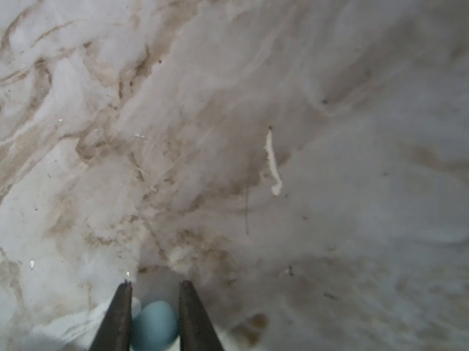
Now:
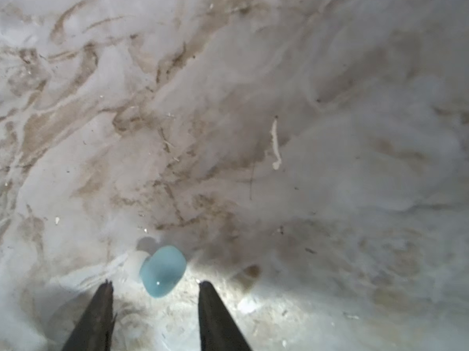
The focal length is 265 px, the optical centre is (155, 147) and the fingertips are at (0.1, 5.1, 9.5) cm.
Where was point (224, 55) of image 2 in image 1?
[196, 55]
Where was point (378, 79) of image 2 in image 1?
[408, 64]
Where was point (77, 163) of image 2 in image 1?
[45, 200]
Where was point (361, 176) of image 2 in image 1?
[392, 198]
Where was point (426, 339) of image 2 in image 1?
out of view
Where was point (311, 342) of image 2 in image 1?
out of view
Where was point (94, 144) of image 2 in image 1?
[60, 176]
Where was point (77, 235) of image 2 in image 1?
[54, 280]
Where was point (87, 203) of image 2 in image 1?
[61, 244]
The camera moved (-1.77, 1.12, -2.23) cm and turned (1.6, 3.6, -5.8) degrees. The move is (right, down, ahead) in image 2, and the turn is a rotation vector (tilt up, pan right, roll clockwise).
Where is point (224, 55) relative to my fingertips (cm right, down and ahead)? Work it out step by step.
In image 1: (196, 55)
Lens distortion: small
With the camera's turn undone = (196, 55) rotated by (-1.6, -3.6, 5.8) degrees = (187, 68)
Disparity in x = 187 - 224 = -37 px
Pixels from centre = 187 - 155 = 32 px
Depth = (focal length * move right - pixels from centre * move ahead) / disparity = (265 * (-1.77) - 32 * (-2.23)) / (-37) = (-469.05 - (-71.36)) / (-37) = -397.69 / (-37) = 10.7 cm
Right of the camera: about 2.8 cm
Down from the camera: about -3.5 cm
Offset = (right, down, depth) - fingertips = (2.8, -3.5, 10.7) - (0.1, 5.1, 9.5) = (2.7, -8.6, 1.2) cm
Would closing now pinch that exact spot? no
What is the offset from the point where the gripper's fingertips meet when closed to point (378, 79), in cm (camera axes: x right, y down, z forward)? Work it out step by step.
In image 1: (408, 64)
Lens distortion: small
With the camera's turn undone = (408, 64) rotated by (-1.6, -3.6, 5.8) degrees = (383, 100)
Disparity in y = 100 - 79 = 21 px
Pixels from centre = 100 - 147 = -47 px
Depth = (focal length * move down - pixels from centre * move ahead) / disparity = (265 * 1.12 - (-47) * (-2.23)) / 21 = (296.8 - 104.81) / 21 = 191.99 / 21 = 9.1 cm
Right of the camera = (x - centre x) * depth / focal length = (378 - 155) * 9.1 / 265 = 7.7 cm
Down from the camera = (y - centre y) * depth / focal length = (79 - 147) * 9.1 / 265 = -2.3 cm
Offset = (right, down, depth) - fingertips = (7.7, -2.3, 9.1) - (0.1, 5.1, 9.5) = (7.6, -7.4, -0.4) cm
Would closing now pinch that exact spot? no
